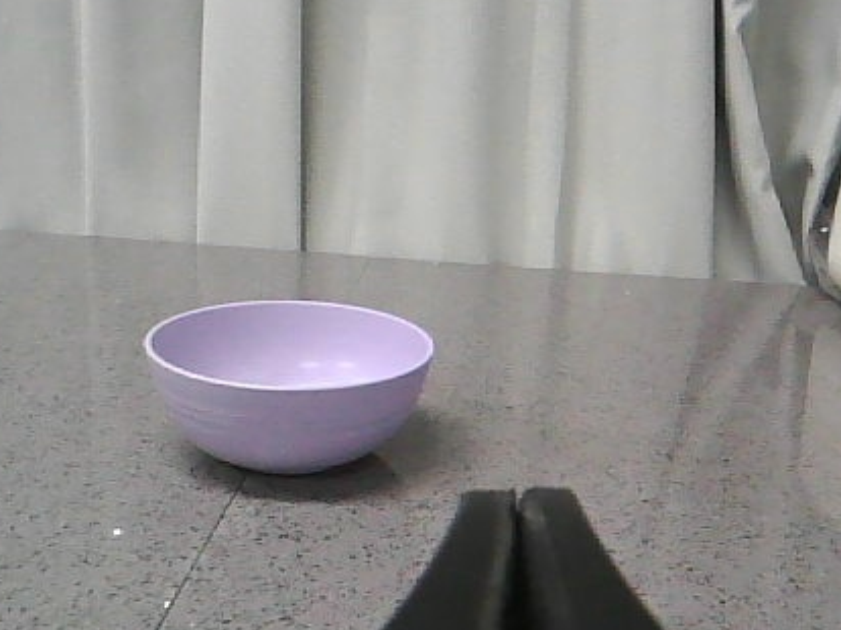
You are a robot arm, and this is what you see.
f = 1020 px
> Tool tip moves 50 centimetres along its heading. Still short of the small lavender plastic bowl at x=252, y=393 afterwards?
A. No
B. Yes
A. No
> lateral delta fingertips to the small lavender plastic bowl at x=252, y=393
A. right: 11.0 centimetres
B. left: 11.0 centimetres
B. left: 11.0 centimetres
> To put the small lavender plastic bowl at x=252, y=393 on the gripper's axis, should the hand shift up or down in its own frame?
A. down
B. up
A. down
